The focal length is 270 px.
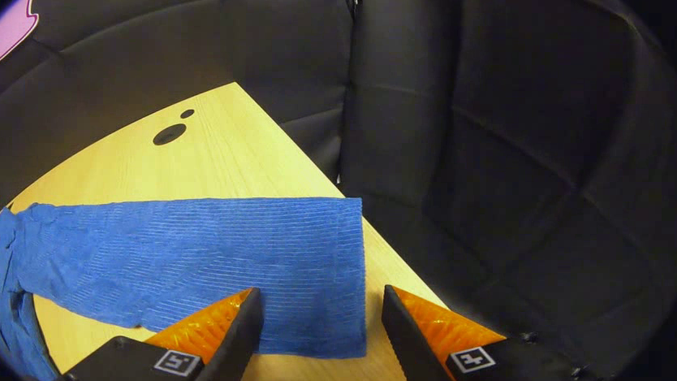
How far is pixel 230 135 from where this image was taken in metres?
0.278

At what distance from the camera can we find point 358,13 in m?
0.431

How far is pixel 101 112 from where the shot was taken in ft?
0.985

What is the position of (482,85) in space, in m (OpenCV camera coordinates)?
(0.260, -0.209, 0.375)

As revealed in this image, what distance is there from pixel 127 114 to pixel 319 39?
417 mm

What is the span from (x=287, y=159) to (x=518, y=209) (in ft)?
1.492

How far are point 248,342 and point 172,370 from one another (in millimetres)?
56

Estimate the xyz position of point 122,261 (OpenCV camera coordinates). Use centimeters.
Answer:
(-16.8, 6.3, 14.5)

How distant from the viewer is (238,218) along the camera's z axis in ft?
0.589

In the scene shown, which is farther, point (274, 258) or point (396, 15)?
point (396, 15)

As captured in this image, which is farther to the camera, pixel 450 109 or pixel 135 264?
pixel 450 109

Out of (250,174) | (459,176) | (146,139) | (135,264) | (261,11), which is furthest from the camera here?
(459,176)

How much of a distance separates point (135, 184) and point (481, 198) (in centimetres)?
59.0

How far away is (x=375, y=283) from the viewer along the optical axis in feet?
0.481

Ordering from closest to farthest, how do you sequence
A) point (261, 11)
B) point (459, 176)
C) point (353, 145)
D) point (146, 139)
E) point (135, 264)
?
point (135, 264) < point (146, 139) < point (261, 11) < point (459, 176) < point (353, 145)

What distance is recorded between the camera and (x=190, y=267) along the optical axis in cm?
14.8

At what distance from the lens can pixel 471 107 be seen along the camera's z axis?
1.380ft

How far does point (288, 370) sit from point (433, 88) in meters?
0.531

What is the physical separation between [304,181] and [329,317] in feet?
0.410

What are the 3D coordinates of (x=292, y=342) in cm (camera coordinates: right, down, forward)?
(-2.3, 9.3, 11.7)

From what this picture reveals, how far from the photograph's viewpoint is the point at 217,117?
320mm

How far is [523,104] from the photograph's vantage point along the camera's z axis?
0.329m

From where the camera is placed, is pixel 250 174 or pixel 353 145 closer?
pixel 250 174
